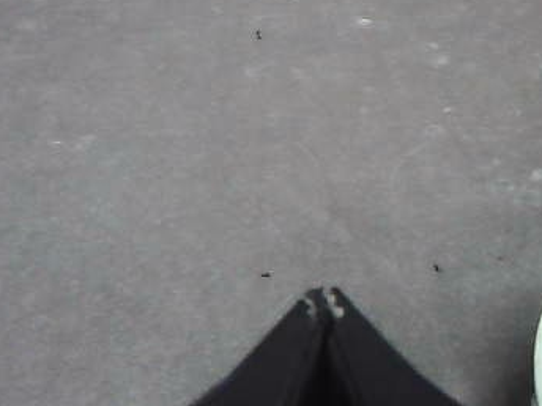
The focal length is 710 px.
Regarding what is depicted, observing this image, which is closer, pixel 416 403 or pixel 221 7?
pixel 416 403

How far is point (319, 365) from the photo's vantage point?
11.2cm

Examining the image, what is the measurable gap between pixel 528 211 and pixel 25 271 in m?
0.23

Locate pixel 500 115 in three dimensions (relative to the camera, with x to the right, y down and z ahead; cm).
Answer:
(13.2, -5.0, 40.3)

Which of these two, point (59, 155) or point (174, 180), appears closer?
point (174, 180)

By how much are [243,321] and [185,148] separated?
13.8 cm

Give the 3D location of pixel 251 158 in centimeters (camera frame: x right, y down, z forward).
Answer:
(-1.1, -2.4, 38.8)

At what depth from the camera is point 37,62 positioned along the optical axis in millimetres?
505

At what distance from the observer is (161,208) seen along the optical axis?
1.175ft

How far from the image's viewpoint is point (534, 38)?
47.9 centimetres

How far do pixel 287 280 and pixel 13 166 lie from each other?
17.9 centimetres

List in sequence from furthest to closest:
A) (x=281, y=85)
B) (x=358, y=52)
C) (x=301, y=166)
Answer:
(x=358, y=52)
(x=281, y=85)
(x=301, y=166)

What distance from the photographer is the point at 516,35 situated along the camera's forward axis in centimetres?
48.6

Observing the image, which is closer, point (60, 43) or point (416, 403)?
point (416, 403)

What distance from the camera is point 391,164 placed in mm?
372

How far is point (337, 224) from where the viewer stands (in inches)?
13.29

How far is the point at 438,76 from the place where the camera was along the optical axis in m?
0.45

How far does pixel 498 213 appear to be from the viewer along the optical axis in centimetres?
33.4

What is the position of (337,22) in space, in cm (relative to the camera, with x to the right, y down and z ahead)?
(5.0, -13.5, 52.5)

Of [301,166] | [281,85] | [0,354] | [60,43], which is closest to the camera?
[0,354]

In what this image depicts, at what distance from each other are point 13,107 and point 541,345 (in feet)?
1.21

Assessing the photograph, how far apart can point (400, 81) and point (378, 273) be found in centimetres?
17.8

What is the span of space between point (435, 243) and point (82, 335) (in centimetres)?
15.5
